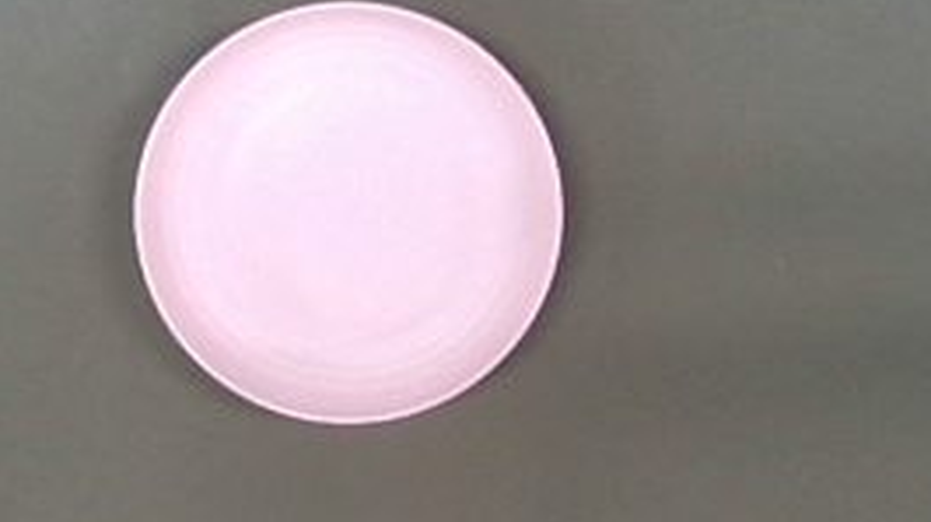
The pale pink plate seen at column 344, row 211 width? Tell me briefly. About 0.199 m across.
